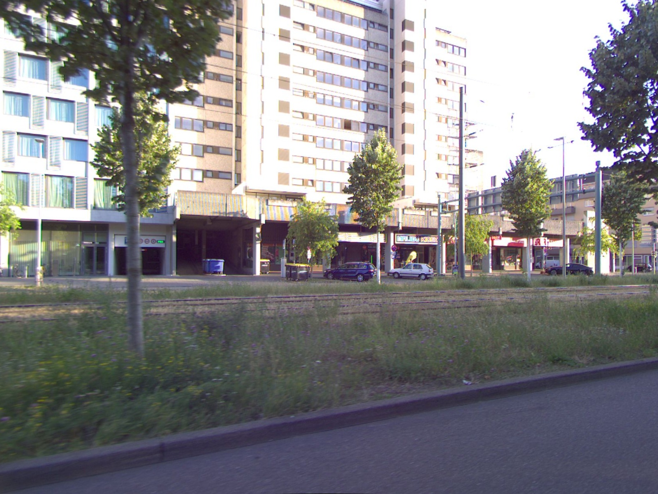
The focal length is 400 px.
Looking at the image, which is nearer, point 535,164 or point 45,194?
point 535,164

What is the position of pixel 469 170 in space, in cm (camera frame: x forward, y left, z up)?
(6263, -2180, 1139)

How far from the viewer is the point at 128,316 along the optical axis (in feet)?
19.3

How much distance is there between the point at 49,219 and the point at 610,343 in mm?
37423

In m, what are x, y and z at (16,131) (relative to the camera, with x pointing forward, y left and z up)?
(29.89, 23.05, 8.20)

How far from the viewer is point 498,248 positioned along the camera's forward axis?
6603 centimetres

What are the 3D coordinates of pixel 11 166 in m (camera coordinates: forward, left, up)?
(29.49, 23.08, 5.62)

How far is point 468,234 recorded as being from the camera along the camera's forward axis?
38469mm

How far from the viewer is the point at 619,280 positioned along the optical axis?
22296mm

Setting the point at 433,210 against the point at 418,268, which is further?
the point at 433,210

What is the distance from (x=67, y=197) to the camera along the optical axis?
31.3 m

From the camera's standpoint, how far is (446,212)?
44.9 meters

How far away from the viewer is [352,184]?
18145 mm

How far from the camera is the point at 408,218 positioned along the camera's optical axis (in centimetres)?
4293

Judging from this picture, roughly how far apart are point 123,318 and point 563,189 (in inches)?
1146

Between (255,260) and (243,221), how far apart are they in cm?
555

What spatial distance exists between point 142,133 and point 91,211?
3179cm

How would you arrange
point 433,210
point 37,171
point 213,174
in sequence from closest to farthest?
1. point 37,171
2. point 433,210
3. point 213,174

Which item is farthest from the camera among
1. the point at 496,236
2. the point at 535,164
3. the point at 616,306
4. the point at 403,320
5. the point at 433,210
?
the point at 496,236

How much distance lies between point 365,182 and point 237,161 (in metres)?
32.7

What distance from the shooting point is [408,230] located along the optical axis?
147 feet

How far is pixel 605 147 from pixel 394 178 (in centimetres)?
1024

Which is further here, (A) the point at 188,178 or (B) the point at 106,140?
(A) the point at 188,178
